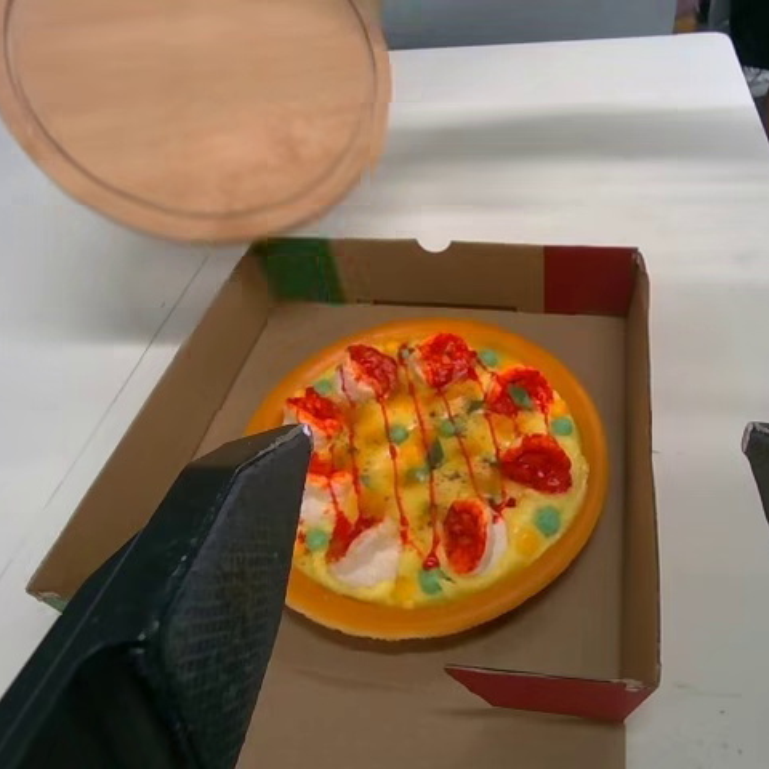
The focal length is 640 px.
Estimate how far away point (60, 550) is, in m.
0.24
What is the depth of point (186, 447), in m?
0.31
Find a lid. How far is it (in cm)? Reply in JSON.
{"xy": [193, 119], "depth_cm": 32.8}
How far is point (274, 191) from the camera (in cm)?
33.2
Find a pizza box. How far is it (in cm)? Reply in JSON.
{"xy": [495, 700], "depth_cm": 21.6}
